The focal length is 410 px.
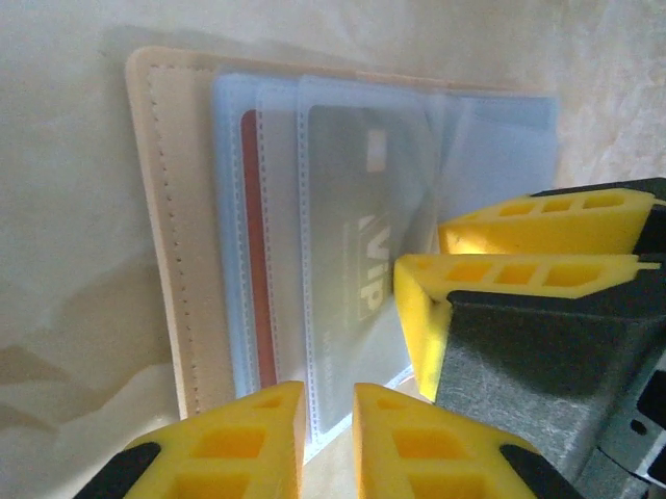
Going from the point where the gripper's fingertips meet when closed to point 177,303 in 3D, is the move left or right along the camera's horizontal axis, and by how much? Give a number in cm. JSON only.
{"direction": "left", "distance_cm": 3.4}

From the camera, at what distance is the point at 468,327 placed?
0.09m

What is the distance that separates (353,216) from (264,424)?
6.1cm

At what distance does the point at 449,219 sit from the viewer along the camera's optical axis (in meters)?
0.14

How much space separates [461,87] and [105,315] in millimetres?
132

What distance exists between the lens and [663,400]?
0.08 m

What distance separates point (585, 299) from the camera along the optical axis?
0.248 ft

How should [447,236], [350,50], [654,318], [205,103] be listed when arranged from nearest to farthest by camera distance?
[654,318] < [205,103] < [350,50] < [447,236]

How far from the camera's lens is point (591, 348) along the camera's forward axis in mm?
73

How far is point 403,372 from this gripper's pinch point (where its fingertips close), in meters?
0.06

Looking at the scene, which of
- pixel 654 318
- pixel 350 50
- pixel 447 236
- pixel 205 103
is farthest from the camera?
pixel 447 236

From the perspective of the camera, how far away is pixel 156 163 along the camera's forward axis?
83 mm

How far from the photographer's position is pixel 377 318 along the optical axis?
130 mm

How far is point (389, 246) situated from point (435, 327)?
0.04 meters

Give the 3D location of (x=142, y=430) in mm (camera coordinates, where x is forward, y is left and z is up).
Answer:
(92, 42, -40)

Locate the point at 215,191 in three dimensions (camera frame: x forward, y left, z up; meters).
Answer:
(0.090, 0.024, 0.014)

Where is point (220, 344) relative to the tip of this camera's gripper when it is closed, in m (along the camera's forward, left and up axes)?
(0.005, 0.026, 0.012)

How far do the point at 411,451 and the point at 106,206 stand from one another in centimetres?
7.3

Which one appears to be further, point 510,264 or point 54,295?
point 510,264

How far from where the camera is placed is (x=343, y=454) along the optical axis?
0.459ft

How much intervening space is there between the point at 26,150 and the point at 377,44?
90mm

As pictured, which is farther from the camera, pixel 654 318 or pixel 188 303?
pixel 188 303

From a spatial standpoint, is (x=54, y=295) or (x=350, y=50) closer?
(x=54, y=295)

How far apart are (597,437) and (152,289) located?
3.84 inches

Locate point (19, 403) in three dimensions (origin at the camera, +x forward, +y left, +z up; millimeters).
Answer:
(75, 57, -28)

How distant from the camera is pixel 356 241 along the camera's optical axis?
0.12m

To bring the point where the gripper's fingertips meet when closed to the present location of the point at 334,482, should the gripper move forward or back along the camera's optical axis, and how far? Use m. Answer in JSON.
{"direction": "forward", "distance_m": 0.046}
